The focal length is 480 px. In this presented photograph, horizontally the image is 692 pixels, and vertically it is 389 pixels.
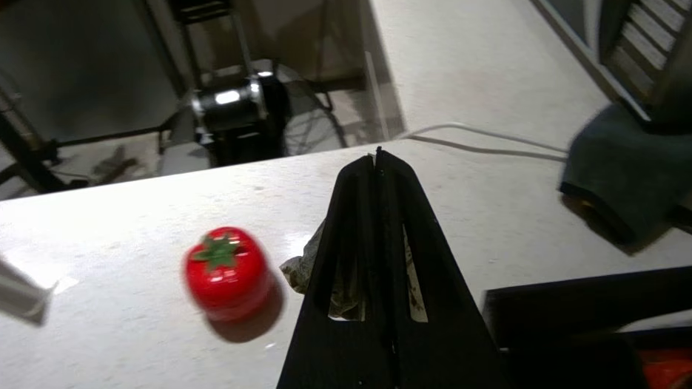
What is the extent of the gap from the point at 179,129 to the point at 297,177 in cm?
117.1

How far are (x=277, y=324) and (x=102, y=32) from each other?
137.9 cm

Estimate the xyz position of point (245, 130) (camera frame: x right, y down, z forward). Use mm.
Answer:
(-296, -185, 1367)

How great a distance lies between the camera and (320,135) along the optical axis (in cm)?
148.2

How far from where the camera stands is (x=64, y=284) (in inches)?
18.83

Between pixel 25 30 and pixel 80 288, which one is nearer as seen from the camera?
pixel 80 288

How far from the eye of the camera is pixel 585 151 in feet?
1.539

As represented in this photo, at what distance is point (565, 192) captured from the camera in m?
0.464

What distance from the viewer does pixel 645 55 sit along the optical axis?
1.539 ft

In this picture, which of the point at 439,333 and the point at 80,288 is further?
the point at 80,288

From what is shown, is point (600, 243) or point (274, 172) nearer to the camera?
point (600, 243)

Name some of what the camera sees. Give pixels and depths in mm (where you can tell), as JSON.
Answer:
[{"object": "grey tea bag", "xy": [305, 268]}, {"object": "red tomato", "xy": [225, 274], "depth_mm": 388}, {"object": "compartment box", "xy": [609, 306], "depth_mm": 314}]

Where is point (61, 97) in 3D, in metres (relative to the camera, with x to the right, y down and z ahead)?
(-1.000, -0.341, 1.622)

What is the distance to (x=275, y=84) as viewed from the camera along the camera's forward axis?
5.192 feet

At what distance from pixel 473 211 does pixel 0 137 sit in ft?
4.842

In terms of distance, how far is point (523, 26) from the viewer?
0.676 metres

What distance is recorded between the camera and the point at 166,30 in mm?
1490

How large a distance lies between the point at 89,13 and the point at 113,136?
1.811ft
